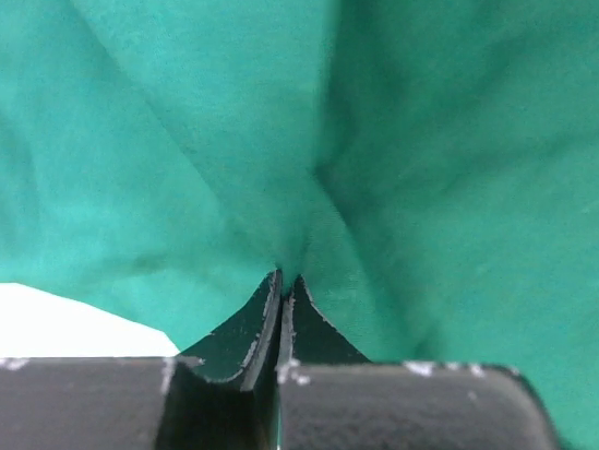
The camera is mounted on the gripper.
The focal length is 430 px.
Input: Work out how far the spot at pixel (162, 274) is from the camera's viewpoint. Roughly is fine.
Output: 21 centimetres
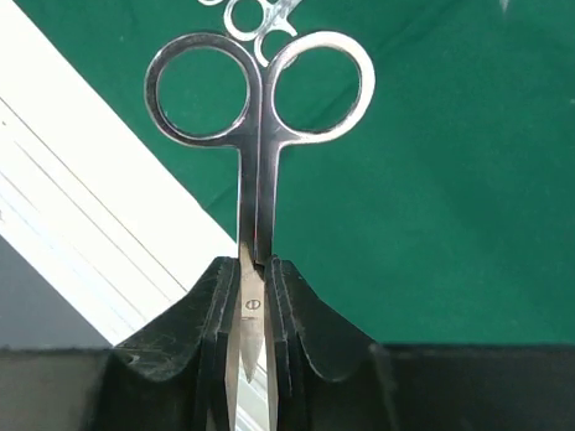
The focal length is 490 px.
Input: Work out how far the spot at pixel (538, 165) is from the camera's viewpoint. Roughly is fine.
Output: 30 centimetres
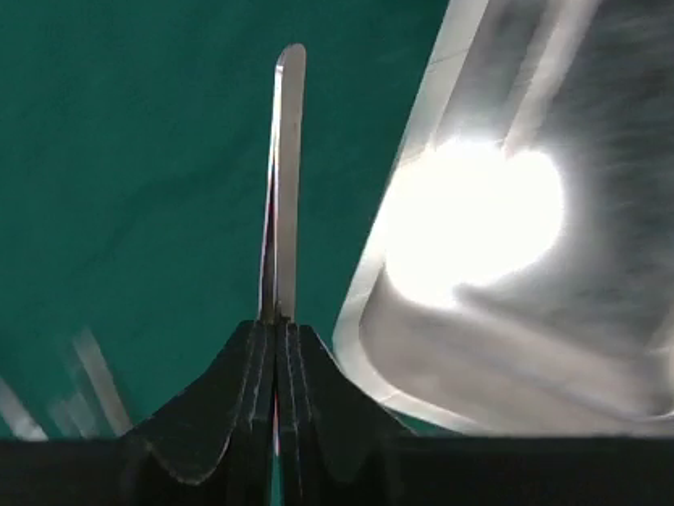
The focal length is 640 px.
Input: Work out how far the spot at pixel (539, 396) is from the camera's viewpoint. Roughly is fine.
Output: 27 centimetres
